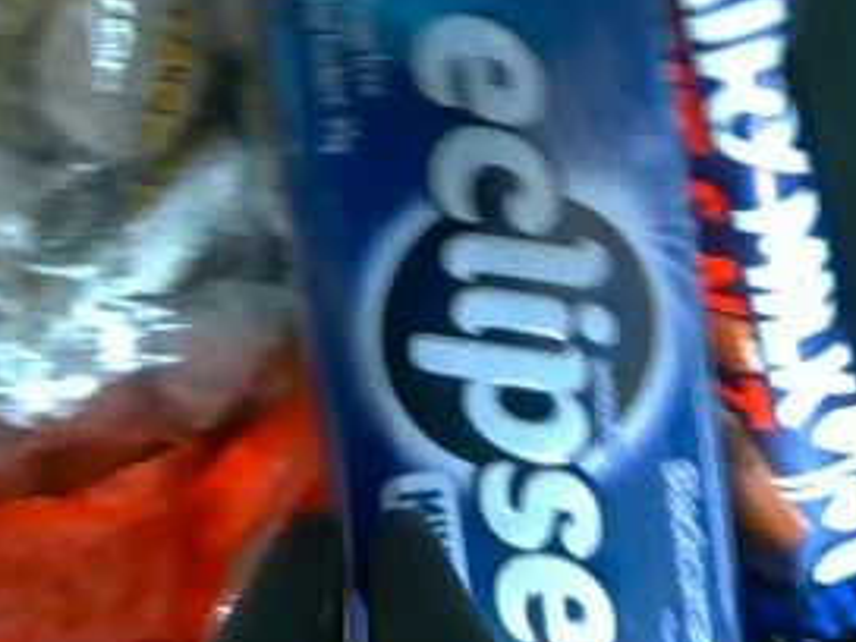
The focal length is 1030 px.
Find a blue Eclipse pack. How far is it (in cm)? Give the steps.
Position in the image: (486, 162)
Endpoints: (318, 380), (701, 324)
Apparent size = √((701 − 318)² + (380 − 324)²) = 387 px
Physical size ≈ 3.7 cm
Depth = focal length × physical size / apparent size = 1030 × 3.7 / 387 = 9.8 cm
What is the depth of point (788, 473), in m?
0.127
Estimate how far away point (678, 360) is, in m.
0.096
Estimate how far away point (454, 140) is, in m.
0.095
